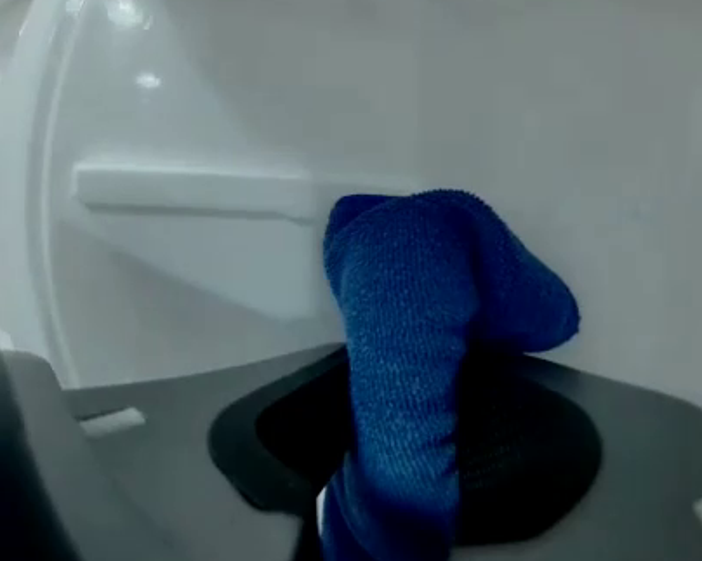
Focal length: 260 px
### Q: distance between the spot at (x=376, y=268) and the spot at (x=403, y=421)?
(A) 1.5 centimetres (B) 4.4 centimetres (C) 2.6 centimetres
(B) 4.4 centimetres

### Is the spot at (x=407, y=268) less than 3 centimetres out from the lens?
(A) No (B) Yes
(A) No

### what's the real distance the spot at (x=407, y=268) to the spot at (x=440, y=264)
1.0 centimetres

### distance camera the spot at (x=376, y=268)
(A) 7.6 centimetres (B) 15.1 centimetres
(A) 7.6 centimetres

